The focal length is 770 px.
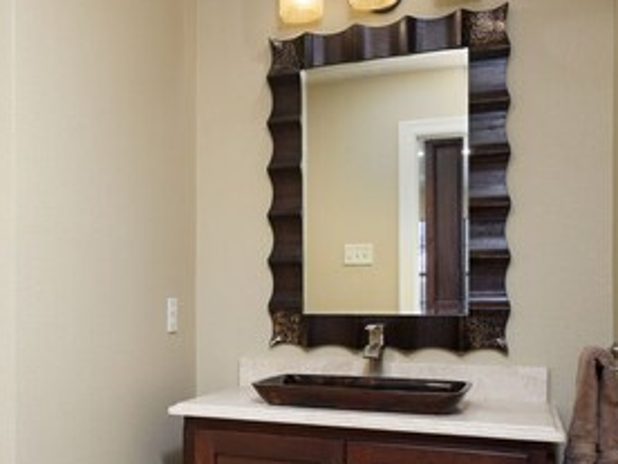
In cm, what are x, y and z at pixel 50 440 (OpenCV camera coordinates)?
(-69, 56, 193)

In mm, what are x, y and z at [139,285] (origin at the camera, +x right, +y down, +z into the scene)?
(-550, 173, 2454)

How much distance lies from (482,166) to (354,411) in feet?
3.15

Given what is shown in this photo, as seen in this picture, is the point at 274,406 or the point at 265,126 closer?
the point at 274,406

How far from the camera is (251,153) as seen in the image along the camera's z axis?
289 centimetres

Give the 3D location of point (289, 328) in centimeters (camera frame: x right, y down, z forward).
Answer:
(-7, 35, 279)

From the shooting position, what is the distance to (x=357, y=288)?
2.73m

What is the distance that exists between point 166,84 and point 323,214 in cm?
72

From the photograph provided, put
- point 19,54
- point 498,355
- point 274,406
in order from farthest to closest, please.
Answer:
point 498,355 > point 274,406 > point 19,54

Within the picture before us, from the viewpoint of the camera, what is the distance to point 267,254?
9.34ft

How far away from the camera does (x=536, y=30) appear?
2.71 meters

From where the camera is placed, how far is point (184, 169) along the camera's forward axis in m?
2.83

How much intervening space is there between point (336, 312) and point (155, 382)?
0.68 metres

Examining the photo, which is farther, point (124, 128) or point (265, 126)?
point (265, 126)

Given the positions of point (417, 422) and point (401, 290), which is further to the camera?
point (401, 290)

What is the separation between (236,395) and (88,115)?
101 centimetres

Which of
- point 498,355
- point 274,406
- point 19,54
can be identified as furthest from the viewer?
point 498,355

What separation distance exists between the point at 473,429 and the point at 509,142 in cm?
105

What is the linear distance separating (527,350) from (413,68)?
997 mm

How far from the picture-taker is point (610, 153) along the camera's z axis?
2.63m

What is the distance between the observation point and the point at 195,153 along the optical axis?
293 centimetres

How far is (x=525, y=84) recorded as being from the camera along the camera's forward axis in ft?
8.87

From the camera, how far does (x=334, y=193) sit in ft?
9.12
